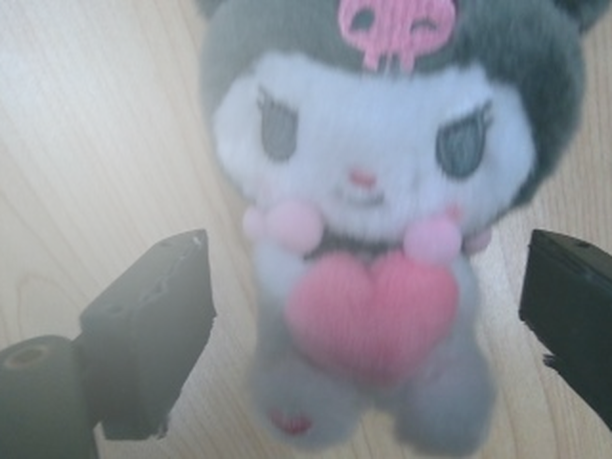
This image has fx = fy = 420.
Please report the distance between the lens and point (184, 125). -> 115 mm
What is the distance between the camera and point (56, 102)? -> 114 mm
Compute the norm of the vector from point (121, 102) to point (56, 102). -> 17 mm
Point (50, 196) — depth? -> 120 mm
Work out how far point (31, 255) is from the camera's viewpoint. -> 124 mm
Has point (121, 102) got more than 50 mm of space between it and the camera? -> yep
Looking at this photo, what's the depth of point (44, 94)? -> 114 mm
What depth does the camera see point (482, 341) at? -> 128 mm
